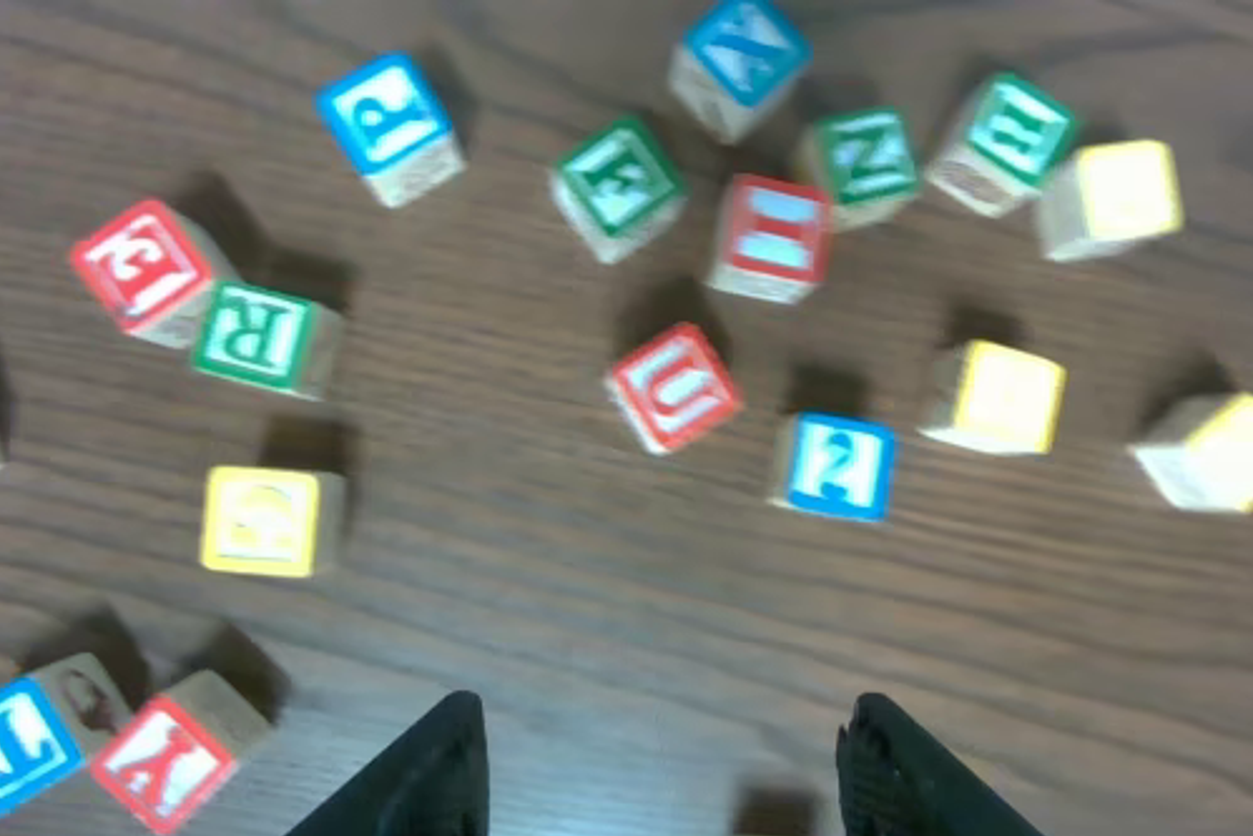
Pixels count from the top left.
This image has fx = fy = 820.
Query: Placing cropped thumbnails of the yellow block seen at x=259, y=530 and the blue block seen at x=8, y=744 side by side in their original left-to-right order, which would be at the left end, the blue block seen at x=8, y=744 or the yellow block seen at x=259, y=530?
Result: the blue block
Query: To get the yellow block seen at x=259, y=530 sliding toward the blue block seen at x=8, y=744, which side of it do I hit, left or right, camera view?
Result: right
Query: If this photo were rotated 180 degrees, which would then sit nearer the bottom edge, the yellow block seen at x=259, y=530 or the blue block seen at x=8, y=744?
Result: the yellow block
